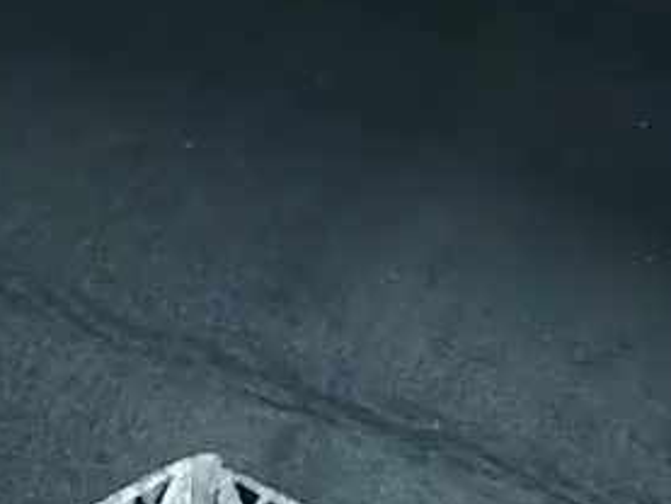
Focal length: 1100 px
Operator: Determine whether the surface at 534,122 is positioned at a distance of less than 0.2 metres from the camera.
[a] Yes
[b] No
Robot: b
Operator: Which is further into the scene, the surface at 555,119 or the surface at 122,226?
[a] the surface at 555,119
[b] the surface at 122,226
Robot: a
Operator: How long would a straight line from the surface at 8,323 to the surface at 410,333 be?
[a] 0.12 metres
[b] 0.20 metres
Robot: a
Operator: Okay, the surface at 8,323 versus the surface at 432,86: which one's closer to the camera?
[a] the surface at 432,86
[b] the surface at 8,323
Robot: b
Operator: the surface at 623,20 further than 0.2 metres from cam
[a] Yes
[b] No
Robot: a
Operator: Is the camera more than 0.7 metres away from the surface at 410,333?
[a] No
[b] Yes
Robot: a
